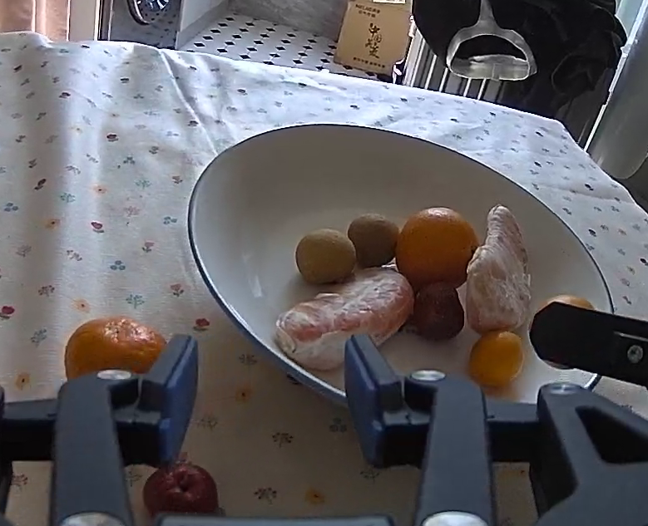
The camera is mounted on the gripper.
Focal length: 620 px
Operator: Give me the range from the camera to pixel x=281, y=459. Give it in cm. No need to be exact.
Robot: 22
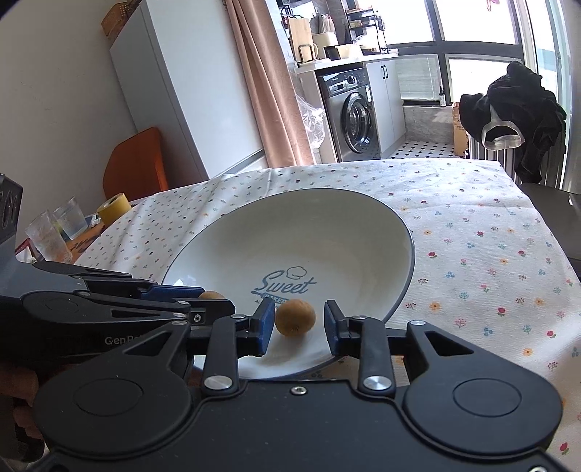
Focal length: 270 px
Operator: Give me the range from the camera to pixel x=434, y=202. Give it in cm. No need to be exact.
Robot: 27
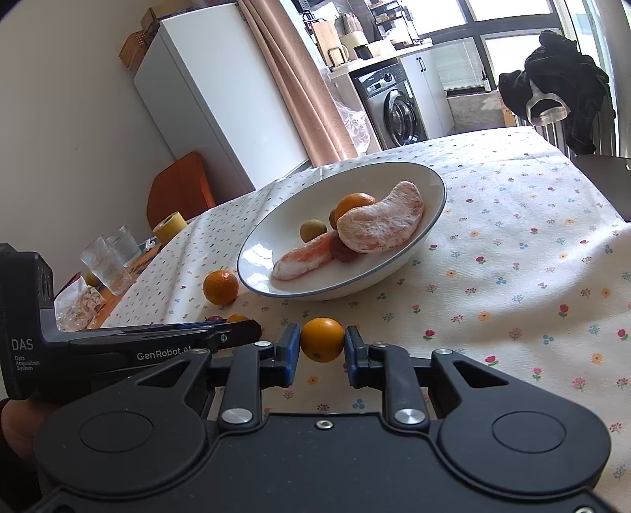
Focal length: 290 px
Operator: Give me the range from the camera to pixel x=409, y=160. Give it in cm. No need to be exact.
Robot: 39
